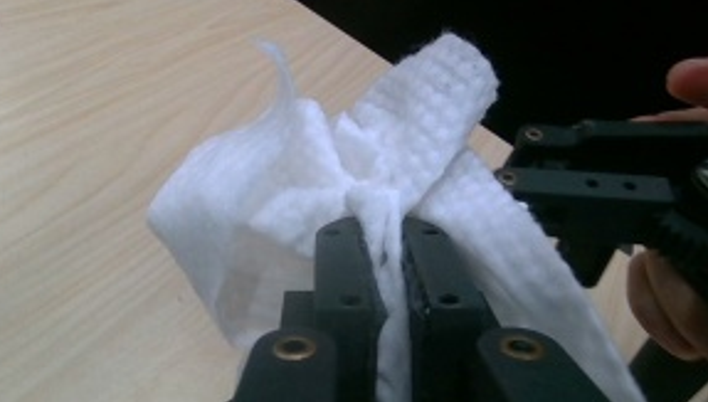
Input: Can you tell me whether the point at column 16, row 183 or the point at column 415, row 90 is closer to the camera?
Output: The point at column 415, row 90 is the nearer one.
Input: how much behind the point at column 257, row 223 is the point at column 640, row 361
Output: Roughly 0.110 m.
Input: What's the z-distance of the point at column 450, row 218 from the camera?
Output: About 0.108 m.
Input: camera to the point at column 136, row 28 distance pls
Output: Close to 0.374 m.
